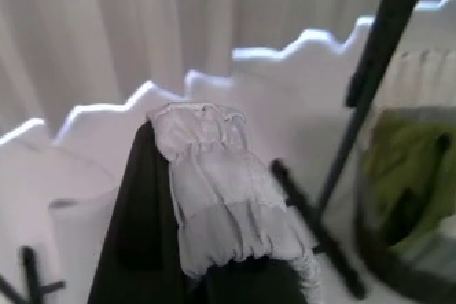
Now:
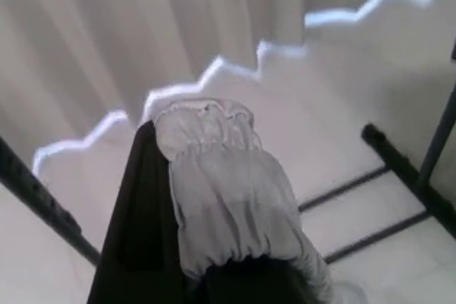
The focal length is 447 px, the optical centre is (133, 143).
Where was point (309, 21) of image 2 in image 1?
[237, 55]
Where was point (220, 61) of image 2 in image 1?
[150, 83]
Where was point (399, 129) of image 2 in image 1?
[302, 168]
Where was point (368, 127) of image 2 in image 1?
[276, 162]
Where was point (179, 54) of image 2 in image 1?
[107, 71]
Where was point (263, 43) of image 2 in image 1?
[192, 70]
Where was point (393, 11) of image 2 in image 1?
[312, 56]
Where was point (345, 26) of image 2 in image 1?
[269, 64]
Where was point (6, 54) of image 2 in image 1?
out of view
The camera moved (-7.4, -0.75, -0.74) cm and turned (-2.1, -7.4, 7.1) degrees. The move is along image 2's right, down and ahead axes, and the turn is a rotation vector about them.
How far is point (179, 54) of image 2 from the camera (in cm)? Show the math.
Same point in image 1: (107, 71)
Lens distortion: small
Without the rotation = (107, 71) rotated by (2.1, 7.4, -7.1) degrees = (155, 54)
Shift in x = 155 − 179 = -24 px
Pixels from centre = 155 − 133 = 22 px
Depth = (focal length × move right − pixels from centre × move ahead) / shift = (447 × (-7.4) − 22 × (-0.74)) / (-24) = (-3307.8 − (-16.28)) / (-24) = -3291.52 / (-24) = 137.1 cm
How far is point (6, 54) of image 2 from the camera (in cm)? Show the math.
Same point in image 1: out of view, so can't triangulate
Depth ≈ 118.4 cm
